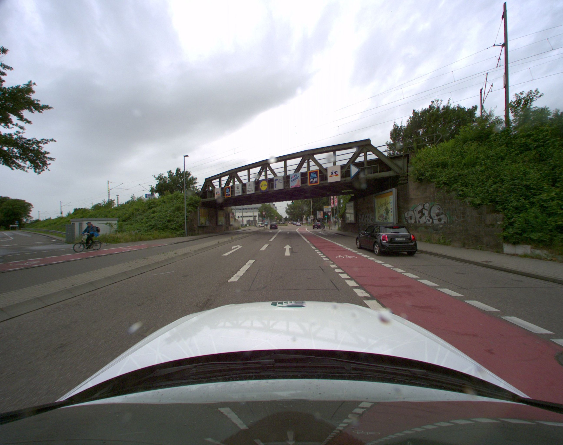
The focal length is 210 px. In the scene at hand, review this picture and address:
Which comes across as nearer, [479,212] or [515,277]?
[515,277]

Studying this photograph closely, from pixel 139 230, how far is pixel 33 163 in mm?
12227

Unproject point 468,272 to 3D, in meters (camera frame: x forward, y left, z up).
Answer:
(6.26, -5.43, -1.49)

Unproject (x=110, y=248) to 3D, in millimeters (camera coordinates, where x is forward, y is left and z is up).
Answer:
(15383, 12753, -1955)

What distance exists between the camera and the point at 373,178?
59.2 ft

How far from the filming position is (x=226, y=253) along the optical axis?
10.6 m

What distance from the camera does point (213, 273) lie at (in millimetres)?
6525

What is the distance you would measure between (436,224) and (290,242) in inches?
376

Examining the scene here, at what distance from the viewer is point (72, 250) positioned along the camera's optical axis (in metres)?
14.0

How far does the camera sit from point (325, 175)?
67.6 ft

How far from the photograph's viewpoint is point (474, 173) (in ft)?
36.6

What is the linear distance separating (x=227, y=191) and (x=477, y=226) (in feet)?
84.7

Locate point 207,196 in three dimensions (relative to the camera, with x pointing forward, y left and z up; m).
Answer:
(31.99, 11.77, 3.70)

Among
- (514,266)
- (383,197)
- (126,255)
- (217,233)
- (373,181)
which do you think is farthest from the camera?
(217,233)

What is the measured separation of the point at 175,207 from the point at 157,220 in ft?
9.02

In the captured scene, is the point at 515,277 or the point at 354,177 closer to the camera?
the point at 515,277

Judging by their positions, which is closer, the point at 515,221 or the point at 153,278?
the point at 153,278

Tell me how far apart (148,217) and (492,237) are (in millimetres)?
33300

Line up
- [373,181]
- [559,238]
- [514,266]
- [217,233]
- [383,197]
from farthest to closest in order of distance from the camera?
[217,233] > [373,181] > [383,197] > [559,238] > [514,266]

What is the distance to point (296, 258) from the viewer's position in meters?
8.92

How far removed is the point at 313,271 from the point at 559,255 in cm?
787

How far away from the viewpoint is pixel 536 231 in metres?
7.62

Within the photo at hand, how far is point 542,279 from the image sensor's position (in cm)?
545
